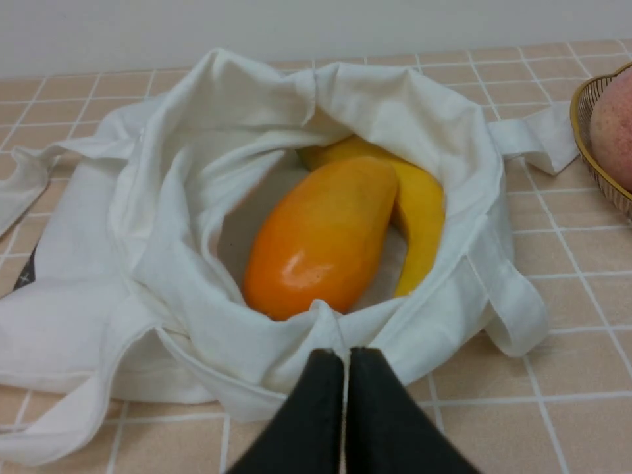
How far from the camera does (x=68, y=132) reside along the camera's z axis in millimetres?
450

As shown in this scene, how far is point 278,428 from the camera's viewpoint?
85 mm

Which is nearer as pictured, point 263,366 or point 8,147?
point 263,366

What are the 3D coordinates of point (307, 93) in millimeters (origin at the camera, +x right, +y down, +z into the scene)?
(-4, -74, 308)

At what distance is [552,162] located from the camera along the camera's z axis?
15.40 inches

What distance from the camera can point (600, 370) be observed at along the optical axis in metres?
0.273

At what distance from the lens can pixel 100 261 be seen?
0.296 metres

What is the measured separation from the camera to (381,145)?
0.337 metres

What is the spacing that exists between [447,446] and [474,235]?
17.1 cm

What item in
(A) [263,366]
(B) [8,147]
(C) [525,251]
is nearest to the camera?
(A) [263,366]

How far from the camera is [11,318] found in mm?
282

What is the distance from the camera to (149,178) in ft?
0.928

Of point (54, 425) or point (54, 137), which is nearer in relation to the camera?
point (54, 425)

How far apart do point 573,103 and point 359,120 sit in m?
0.154

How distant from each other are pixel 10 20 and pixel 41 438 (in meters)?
0.380

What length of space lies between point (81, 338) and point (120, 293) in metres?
0.026

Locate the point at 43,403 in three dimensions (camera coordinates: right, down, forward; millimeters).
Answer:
(-122, 74, 270)
